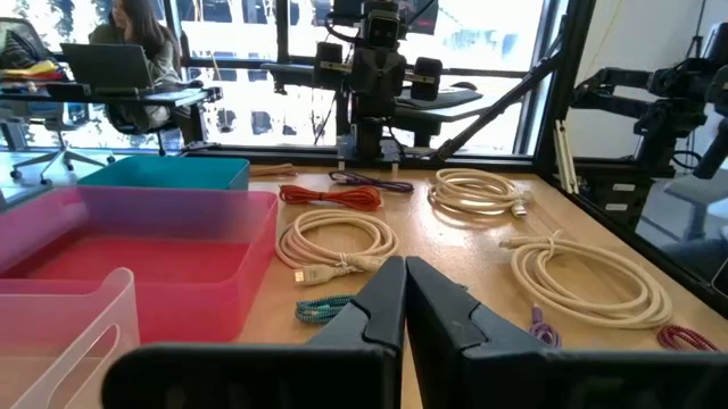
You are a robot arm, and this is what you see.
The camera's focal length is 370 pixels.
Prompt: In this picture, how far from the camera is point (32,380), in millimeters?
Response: Around 264 millimeters.

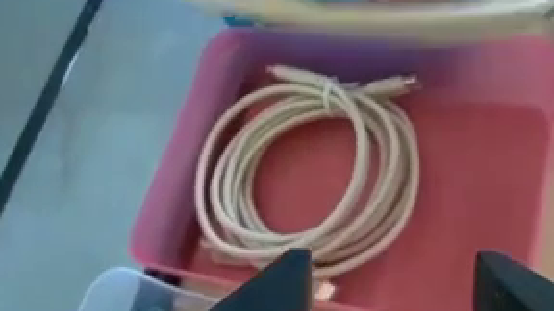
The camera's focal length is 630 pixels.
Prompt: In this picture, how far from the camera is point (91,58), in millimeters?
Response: Around 1986 millimeters.

